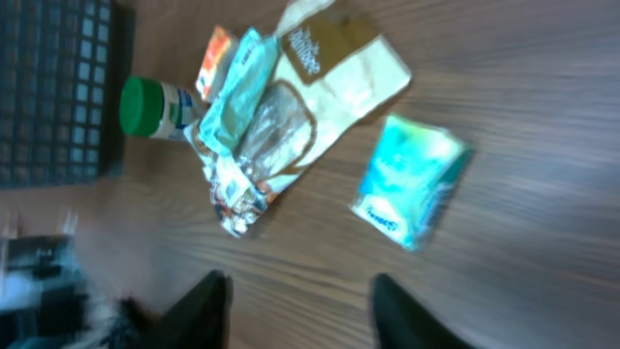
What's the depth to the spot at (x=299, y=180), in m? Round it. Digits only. 0.29
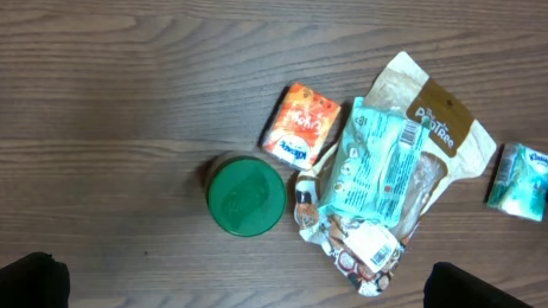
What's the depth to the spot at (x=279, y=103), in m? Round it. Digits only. 0.40
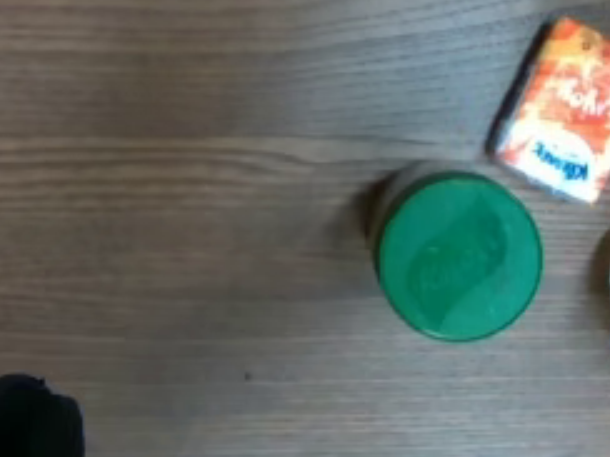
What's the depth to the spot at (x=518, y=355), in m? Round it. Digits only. 0.41
